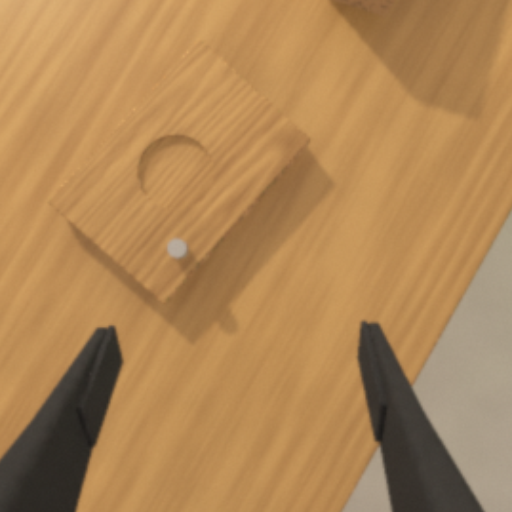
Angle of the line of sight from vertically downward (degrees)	3
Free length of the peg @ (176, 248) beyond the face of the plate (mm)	11
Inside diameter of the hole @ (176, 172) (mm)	37
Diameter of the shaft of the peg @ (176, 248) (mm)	9
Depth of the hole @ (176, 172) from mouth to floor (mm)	3
